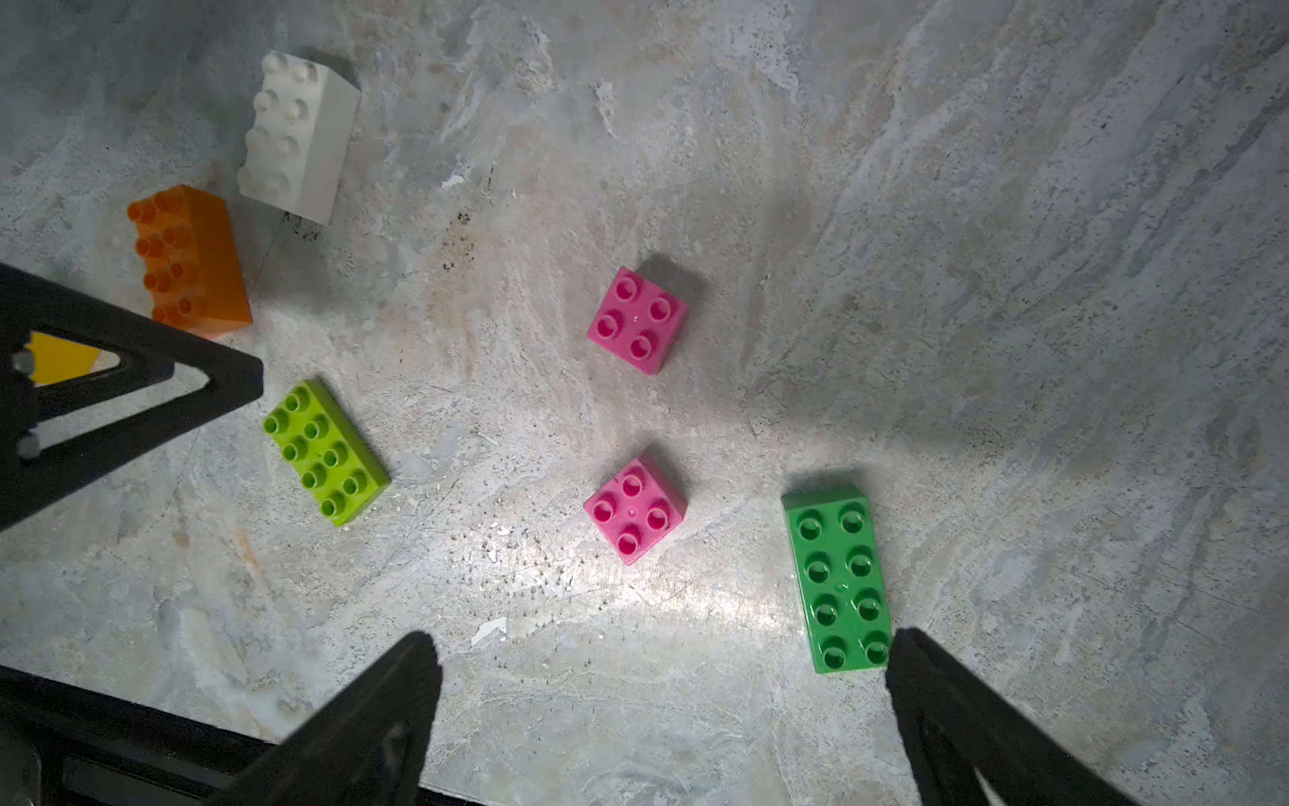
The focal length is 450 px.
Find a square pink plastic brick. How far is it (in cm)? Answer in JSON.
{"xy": [638, 505], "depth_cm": 19.0}
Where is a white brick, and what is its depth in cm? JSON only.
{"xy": [306, 102], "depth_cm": 20.5}
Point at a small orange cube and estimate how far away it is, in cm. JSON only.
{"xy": [185, 247], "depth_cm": 21.7}
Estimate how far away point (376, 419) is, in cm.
22.4
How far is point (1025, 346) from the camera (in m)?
0.19
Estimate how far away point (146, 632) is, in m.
0.24
